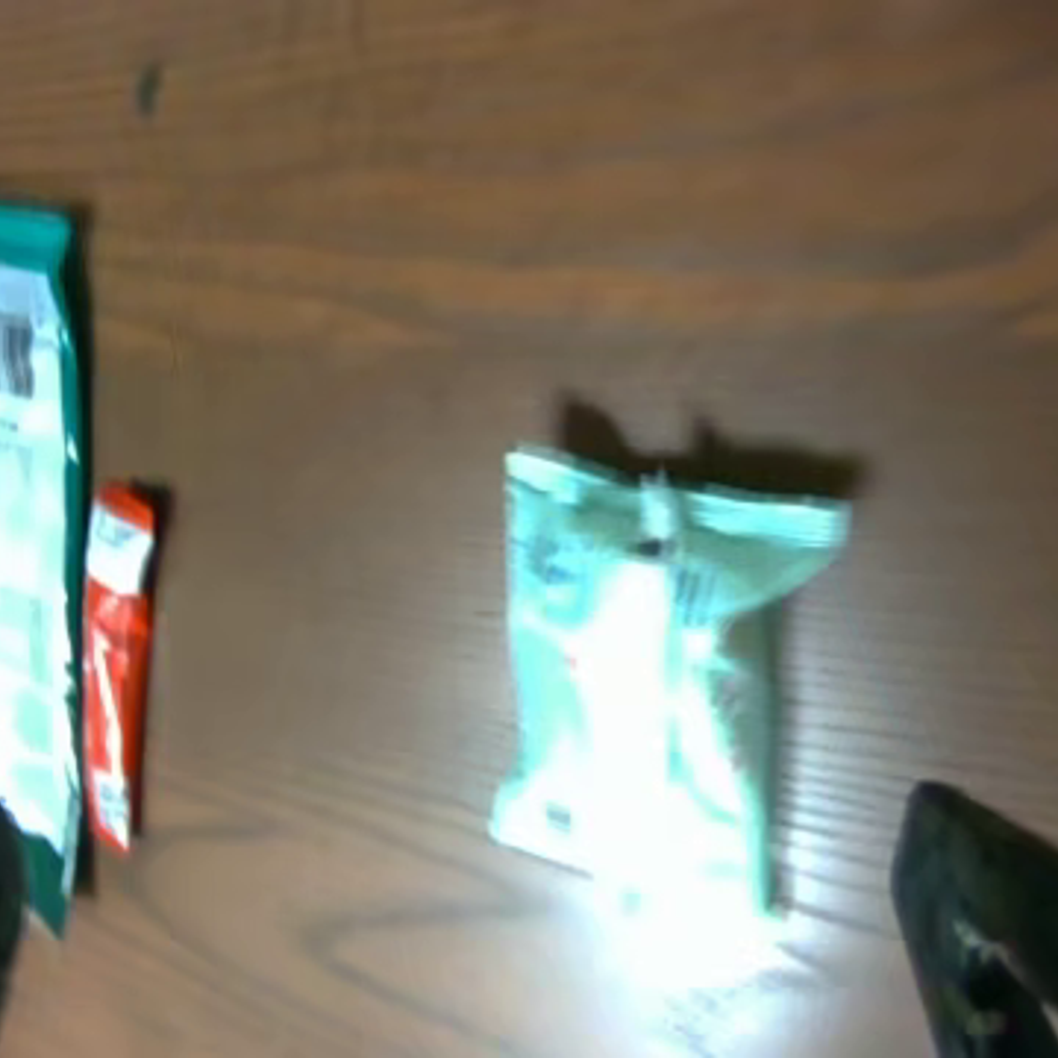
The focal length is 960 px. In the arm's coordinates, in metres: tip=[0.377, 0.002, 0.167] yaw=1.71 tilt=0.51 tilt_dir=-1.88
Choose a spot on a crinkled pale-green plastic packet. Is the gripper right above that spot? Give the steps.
Crinkled pale-green plastic packet: pixel (659, 568)
Going straight down, the gripper lands at: (733, 549)
Error right in the picture ≈ -0.016 m
Error up in the picture ≈ -0.005 m
Picture right, in the arm's axes = (cos(yaw), sin(yaw)) = (cos(1.71), sin(1.71)) = (-0.139, 0.990)
Picture up, in the arm's axes = (-sin(yaw), cos(yaw)) = (-0.990, -0.139)
Move = error right × picture right + error up × picture up = -0.016 × (-0.139, 0.990) + (-0.005) × (-0.990, -0.139) = (0.007, -0.015) m
Goal = tip + move = (0.377, 0.002) + (0.007, -0.015) = (0.384, -0.013) m
Length of the move = √(0.007² + (-0.015)²) = 0.017 m
Lined up (within 0.02 m)? 0.017 < 0.02, so yes
